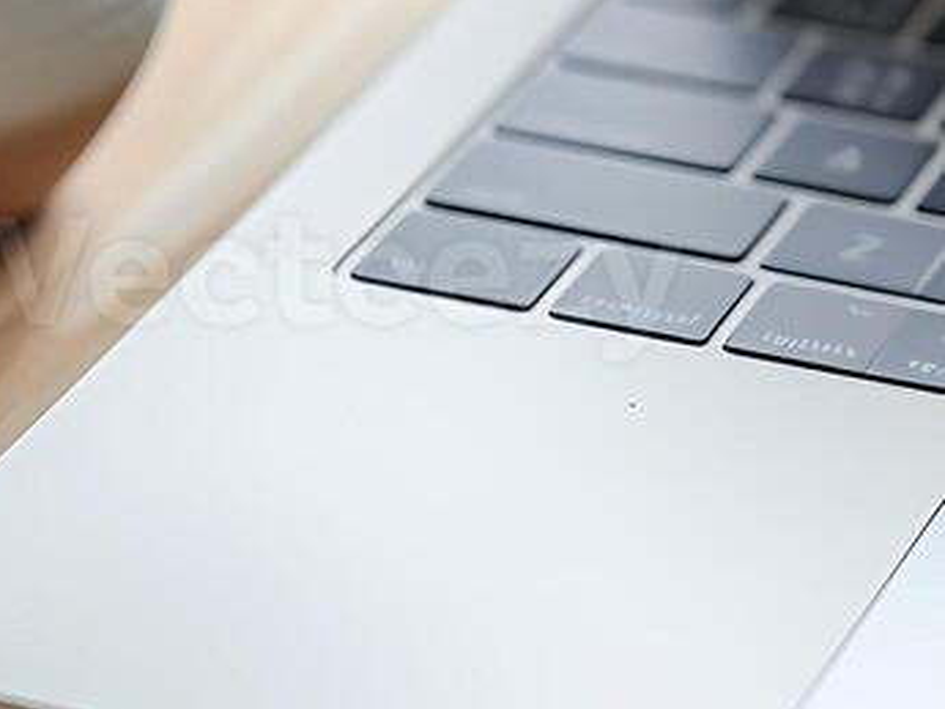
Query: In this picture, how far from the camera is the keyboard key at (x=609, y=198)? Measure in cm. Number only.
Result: 57.3
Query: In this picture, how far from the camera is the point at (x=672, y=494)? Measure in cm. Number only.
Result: 52.1
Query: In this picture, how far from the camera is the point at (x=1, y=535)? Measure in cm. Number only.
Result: 51.7
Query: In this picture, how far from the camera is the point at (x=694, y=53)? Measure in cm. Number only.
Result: 60.4
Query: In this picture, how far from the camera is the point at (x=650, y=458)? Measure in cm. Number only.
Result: 52.6
